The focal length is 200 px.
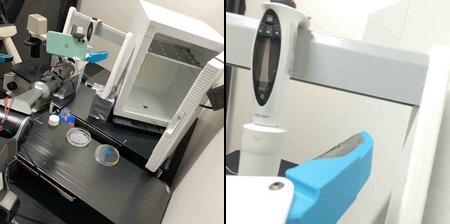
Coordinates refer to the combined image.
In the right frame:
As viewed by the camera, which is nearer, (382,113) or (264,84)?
(264,84)

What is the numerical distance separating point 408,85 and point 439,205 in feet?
0.430

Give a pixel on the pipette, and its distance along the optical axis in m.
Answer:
(284, 61), 0.178 m

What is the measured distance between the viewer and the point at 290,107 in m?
0.996

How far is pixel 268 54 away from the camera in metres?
0.173

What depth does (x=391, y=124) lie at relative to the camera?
29.8 centimetres

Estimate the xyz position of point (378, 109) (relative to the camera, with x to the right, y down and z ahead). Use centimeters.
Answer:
(6.8, -0.5, 34.1)

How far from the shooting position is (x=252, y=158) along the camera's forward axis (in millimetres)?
176

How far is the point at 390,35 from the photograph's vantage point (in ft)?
1.125

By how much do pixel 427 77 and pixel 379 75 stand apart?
0.144ft

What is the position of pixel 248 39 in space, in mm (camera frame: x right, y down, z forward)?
(-87, -72, 204)

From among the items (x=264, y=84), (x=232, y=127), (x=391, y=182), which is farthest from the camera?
(x=232, y=127)

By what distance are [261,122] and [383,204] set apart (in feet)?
0.694

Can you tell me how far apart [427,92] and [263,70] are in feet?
0.480

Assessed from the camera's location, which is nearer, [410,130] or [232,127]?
[410,130]

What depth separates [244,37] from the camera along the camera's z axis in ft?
0.670

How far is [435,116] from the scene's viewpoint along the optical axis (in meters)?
0.181

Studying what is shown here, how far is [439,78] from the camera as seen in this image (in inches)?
7.23
